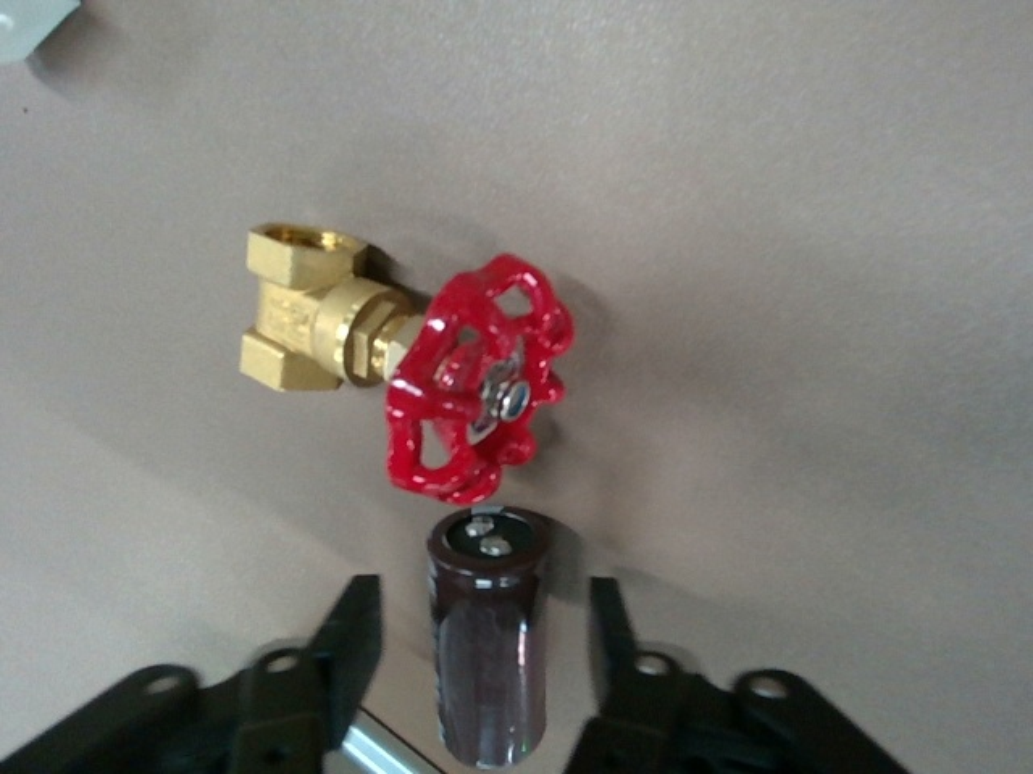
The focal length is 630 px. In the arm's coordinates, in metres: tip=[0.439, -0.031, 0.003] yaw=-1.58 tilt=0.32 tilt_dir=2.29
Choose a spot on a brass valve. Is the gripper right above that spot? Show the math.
Brass valve: at (410, 363)
Spot straight below the gripper: (482, 630)
Error right in the image ≈ 0.002 m
Error up in the image ≈ 0.082 m
Image right, in the arm's axes = (cos(yaw), sin(yaw)) = (cos(-1.58), sin(-1.58)) = (-0.009, -1.000)
Image up, in the arm's axes = (-sin(yaw), cos(yaw)) = (1.000, -0.009)
Move = error right × image right + error up × image up = 0.002 × (-0.009, -1.000) + 0.082 × (1.000, -0.009) = (0.082, -0.003) m
Goal = tip + move = (0.439, -0.031) + (0.082, -0.003) = (0.521, -0.034) m
Distance to move = √(0.082² + (-0.003)²) = 0.082 m
Lined up (within 0.02 m)? 0.082 ≥ 0.02, so no
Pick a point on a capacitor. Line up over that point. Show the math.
Capacitor: at (483, 647)
Spot straight below the gripper: (482, 630)
Error right in the image ≈ 0.006 m
Error up in the image ≈ 0.009 m (measured in the arm's xy plane; from this camera angle, the point appears below the landing spot)
Image right, in the arm's axes = (cos(yaw), sin(yaw)) = (cos(-1.58), sin(-1.58)) = (-0.009, -1.000)
Image up, in the arm's axes = (-sin(yaw), cos(yaw)) = (1.000, -0.009)
Move = error right × image right + error up × image up = 0.006 × (-0.009, -1.000) + 0.009 × (1.000, -0.009) = (0.009, -0.006) m
Goal = tip + move = (0.439, -0.031) + (0.009, -0.006) = (0.448, -0.037) m
Distance to move = √(0.009² + (-0.006)²) = 0.011 m
Lined up already (within 0.02 m)? 0.011 < 0.02, so yes
